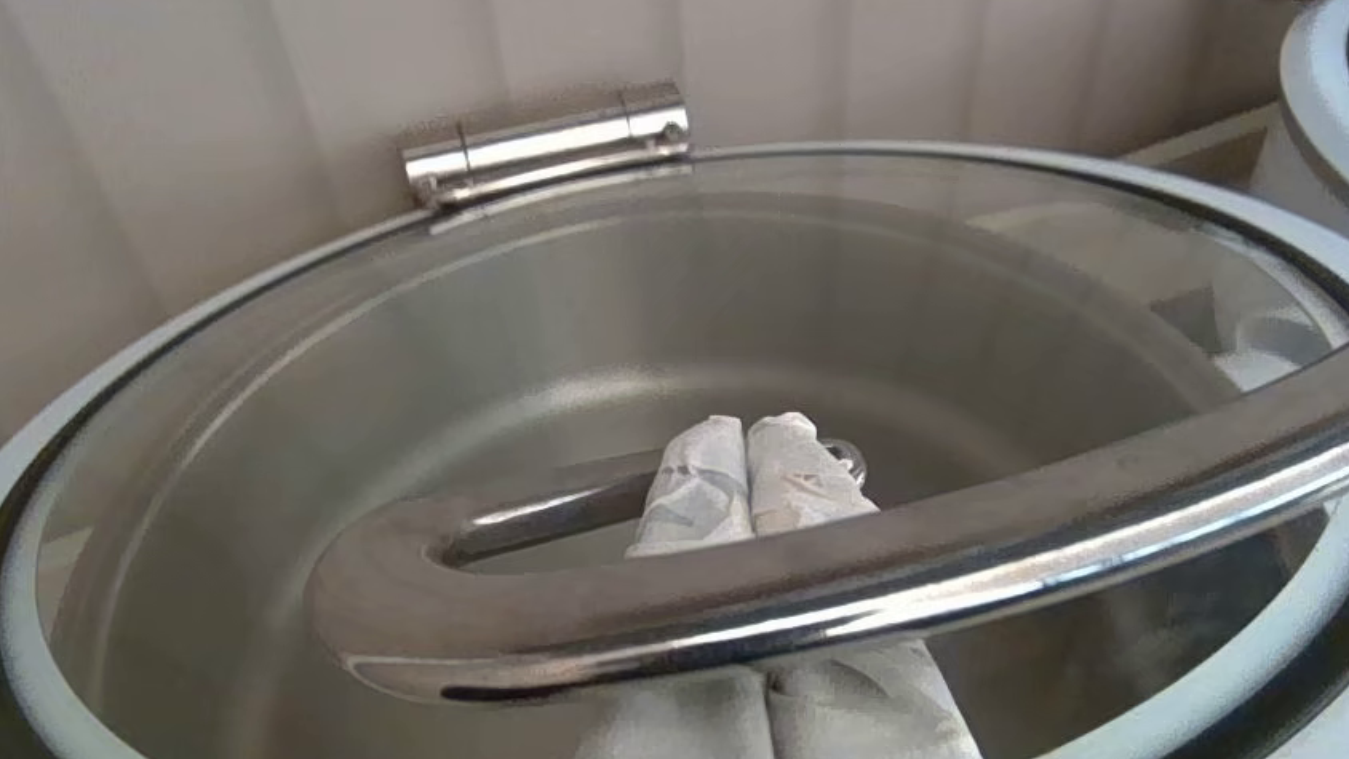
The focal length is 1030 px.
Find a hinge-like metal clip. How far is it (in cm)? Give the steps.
Location: (478, 162)
Edge pixels: (406, 175), (687, 114)
Span in the image = sqrt((687 - 406)^2 + (175 - 114)^2) = 288 px
Physical span: about 11.9 cm
Distance from the camera = focal length * physical span / span in the image = 1030 * 11.9 / 288 = 42.6 cm
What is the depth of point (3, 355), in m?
0.397
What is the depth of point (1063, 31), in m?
0.531
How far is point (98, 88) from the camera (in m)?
0.361
